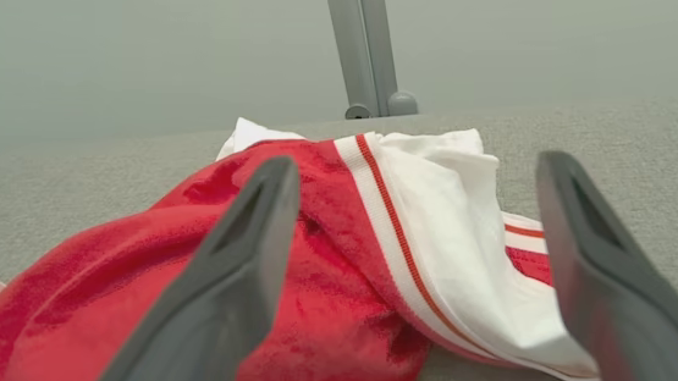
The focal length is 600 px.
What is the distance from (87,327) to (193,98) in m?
0.63

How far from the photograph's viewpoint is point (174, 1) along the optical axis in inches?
30.40

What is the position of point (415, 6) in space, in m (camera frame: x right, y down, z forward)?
(0.097, -0.231, 0.736)

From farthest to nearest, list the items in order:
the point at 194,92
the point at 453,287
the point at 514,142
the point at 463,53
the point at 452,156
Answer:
1. the point at 194,92
2. the point at 463,53
3. the point at 514,142
4. the point at 452,156
5. the point at 453,287

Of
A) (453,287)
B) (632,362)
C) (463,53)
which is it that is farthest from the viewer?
(463,53)

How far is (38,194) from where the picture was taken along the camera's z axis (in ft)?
1.53

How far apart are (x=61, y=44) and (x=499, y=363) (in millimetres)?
785

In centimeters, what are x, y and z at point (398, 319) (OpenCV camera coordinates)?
(2.4, 5.1, 24.5)

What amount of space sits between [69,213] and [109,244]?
0.19 metres

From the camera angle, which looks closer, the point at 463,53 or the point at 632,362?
the point at 632,362

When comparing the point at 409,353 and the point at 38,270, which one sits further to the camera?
the point at 38,270

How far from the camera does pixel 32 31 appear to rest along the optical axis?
2.716 feet

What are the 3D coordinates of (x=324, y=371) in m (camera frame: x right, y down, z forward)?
(-0.005, 0.066, 0.229)

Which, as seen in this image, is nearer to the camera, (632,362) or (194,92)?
(632,362)

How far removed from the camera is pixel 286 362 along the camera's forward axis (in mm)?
224

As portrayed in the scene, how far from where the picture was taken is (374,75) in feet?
2.60

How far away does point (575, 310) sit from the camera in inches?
3.43

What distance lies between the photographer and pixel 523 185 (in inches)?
14.27

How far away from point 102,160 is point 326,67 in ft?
1.19

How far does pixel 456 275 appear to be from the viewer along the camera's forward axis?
0.22 meters

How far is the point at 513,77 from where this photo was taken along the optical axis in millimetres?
765

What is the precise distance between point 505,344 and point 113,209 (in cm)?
29.6

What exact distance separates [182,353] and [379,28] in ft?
2.37
